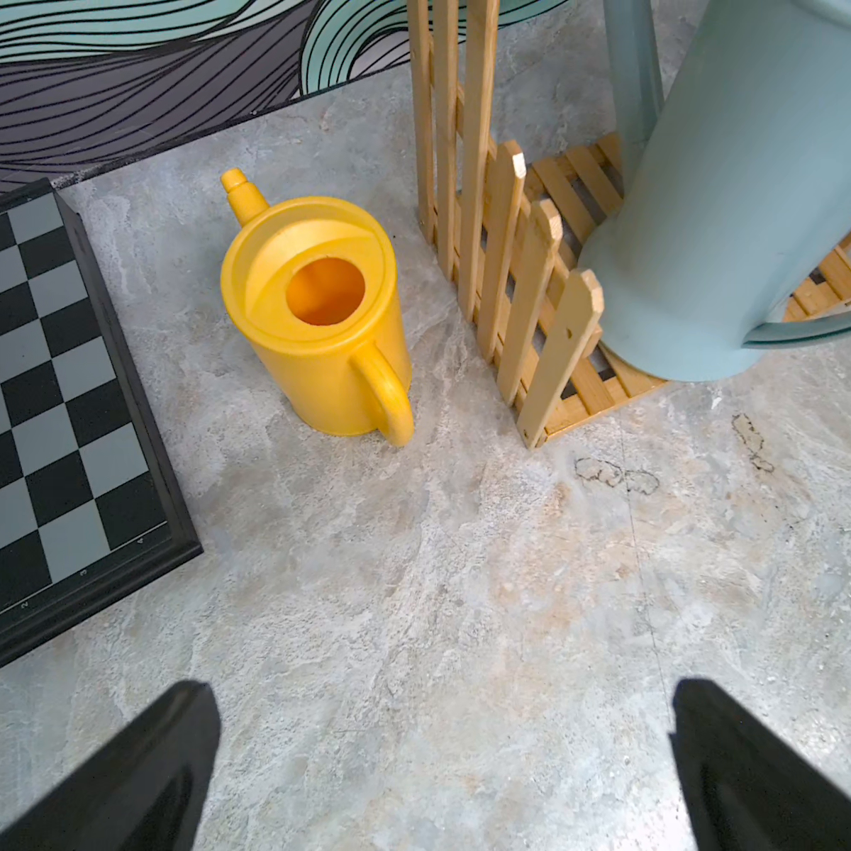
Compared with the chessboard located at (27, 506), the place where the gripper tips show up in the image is lower.
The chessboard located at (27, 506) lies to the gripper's left.
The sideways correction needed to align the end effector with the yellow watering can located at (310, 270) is 72 millimeters to the left.
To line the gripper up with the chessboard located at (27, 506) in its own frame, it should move 260 millimeters to the left and 86 millimeters down.
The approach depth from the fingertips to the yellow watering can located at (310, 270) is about 210 millimeters.
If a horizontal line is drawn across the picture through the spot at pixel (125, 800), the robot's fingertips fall above it.
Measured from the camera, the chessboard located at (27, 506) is 300 millimeters away.
